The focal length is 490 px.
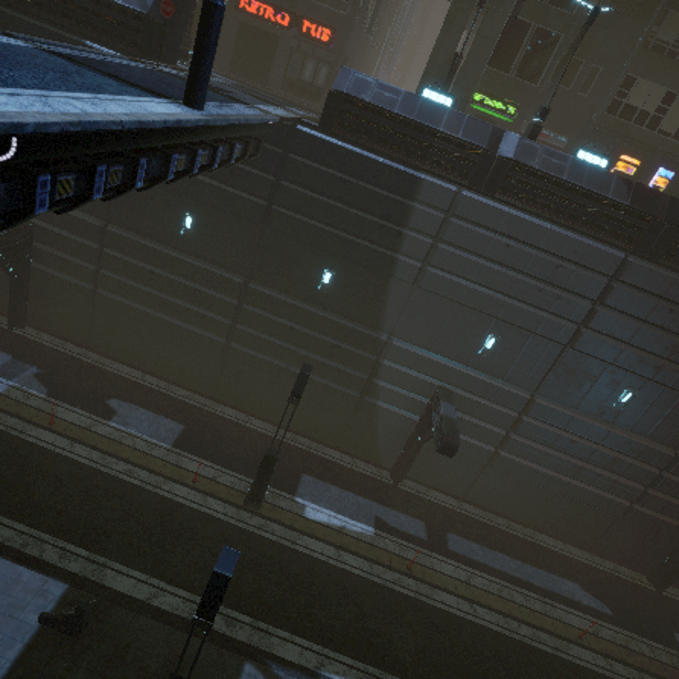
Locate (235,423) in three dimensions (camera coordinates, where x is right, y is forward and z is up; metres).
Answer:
(-4.50, 20.63, -3.59)

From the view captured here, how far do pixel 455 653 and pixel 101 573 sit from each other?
430 inches

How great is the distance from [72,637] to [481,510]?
16301mm

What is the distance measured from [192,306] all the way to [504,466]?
47.6 feet

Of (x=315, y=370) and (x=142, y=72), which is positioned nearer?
(x=142, y=72)

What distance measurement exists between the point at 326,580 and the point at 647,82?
87.2ft

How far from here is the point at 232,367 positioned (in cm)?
2071

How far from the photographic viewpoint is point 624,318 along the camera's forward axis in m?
17.6

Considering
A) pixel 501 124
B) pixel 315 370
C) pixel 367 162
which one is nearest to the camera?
pixel 367 162

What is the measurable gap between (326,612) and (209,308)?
11687mm

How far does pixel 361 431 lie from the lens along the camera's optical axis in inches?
834

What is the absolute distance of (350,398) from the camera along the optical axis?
66.6ft

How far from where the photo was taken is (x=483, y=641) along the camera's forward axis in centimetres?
1610

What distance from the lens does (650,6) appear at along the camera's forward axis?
898 inches

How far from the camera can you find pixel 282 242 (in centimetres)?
1817

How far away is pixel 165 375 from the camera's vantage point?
2134cm

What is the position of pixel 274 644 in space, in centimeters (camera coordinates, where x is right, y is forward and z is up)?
(-182, 1345, -844)

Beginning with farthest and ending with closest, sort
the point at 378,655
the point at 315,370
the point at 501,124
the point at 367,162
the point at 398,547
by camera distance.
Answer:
the point at 501,124
the point at 315,370
the point at 398,547
the point at 367,162
the point at 378,655

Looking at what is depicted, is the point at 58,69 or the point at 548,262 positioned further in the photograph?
the point at 548,262

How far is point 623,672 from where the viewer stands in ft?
56.4

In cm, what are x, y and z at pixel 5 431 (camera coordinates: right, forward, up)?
(-1134, 1598, -311)

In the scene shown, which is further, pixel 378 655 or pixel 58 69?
pixel 378 655

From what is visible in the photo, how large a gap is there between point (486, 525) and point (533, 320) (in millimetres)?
9176
